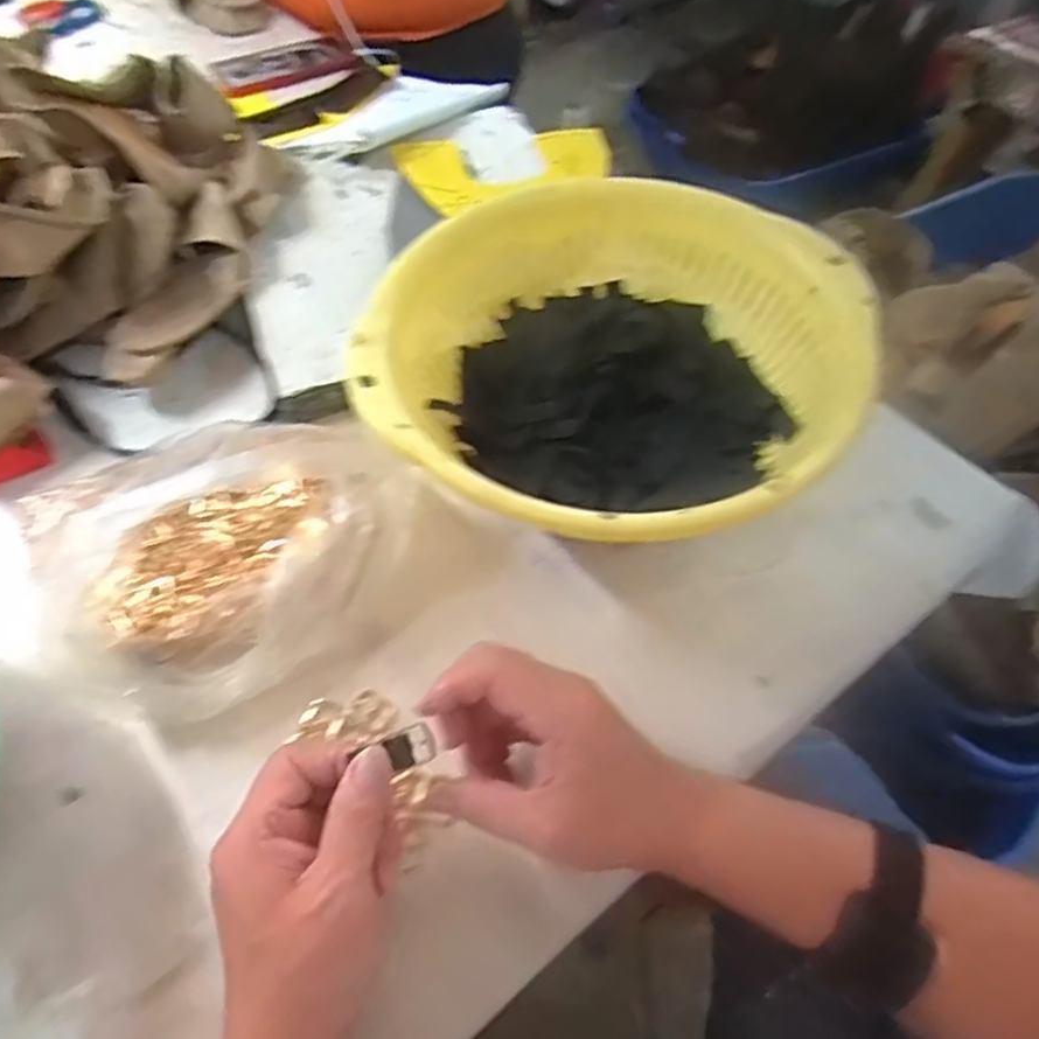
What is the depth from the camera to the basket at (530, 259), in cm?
47.9
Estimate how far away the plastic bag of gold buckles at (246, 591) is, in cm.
46.8
